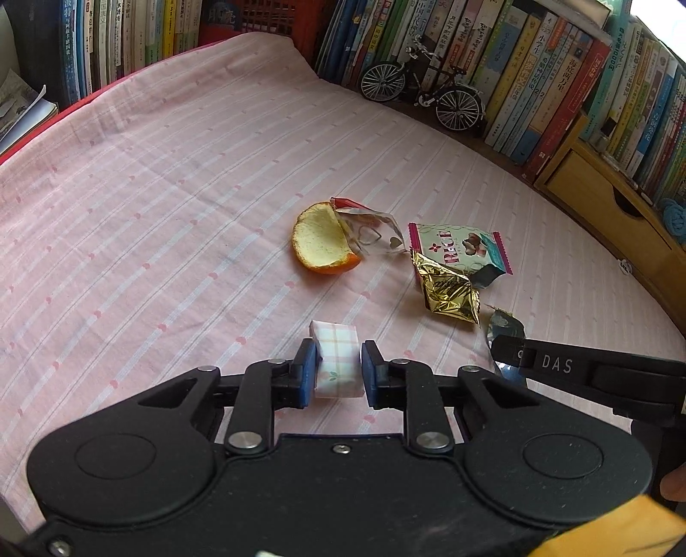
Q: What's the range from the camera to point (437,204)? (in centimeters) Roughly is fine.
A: 29 cm
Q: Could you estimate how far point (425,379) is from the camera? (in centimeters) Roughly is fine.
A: 9 cm
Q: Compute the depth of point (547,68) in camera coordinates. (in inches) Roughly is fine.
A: 11 in
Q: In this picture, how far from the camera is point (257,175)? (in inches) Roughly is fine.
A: 10 in
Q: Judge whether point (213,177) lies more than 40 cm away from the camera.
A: no
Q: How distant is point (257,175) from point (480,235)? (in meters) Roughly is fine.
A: 0.19 m
